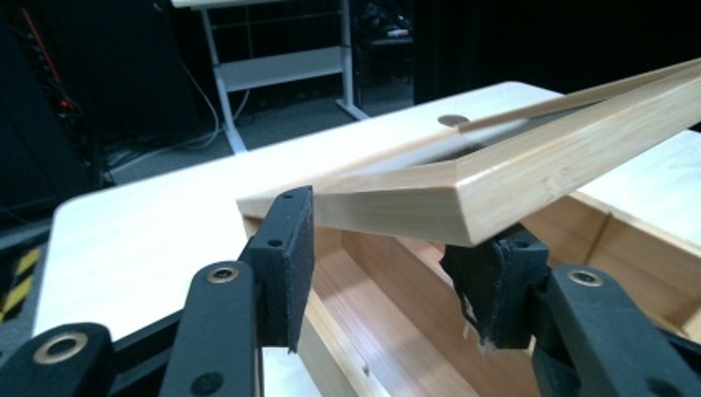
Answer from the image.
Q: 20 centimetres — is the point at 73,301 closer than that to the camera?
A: Nope
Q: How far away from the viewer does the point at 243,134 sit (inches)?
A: 81.1 inches
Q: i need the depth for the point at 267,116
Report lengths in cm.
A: 229.0 centimetres
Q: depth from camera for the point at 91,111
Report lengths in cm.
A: 175.5 centimetres
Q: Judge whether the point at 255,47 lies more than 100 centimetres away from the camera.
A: Yep
